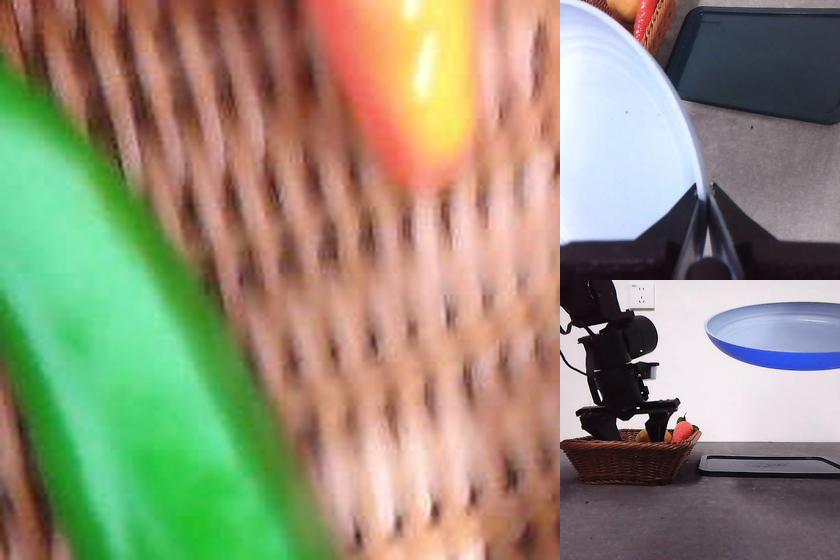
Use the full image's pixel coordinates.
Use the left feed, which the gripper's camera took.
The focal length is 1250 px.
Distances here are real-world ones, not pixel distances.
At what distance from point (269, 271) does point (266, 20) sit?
0.111ft

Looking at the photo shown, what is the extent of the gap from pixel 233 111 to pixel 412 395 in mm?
45

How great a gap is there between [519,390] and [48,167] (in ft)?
0.226

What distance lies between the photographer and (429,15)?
155mm

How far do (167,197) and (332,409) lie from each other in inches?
1.40

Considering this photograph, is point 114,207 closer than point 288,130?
Yes

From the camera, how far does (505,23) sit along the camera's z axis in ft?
0.572

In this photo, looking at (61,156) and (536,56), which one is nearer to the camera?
(61,156)

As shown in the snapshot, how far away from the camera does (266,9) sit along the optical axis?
0.570ft

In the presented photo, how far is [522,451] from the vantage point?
0.542 feet

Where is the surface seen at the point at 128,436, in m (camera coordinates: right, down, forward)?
(-0.016, 0.016, 0.130)

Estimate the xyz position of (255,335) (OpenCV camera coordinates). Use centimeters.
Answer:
(-0.3, 0.7, 16.5)

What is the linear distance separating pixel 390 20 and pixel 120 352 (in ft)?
0.176

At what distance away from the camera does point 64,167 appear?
14.0 centimetres

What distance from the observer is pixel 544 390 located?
167mm

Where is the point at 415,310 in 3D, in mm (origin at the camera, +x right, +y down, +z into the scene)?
(18, 4, 168)

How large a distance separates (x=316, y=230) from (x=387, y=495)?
37mm

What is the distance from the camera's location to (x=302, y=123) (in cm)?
17.1

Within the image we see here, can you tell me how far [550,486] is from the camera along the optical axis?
16.5cm

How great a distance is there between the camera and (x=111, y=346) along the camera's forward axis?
0.434 feet

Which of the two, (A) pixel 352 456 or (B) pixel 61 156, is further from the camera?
(A) pixel 352 456
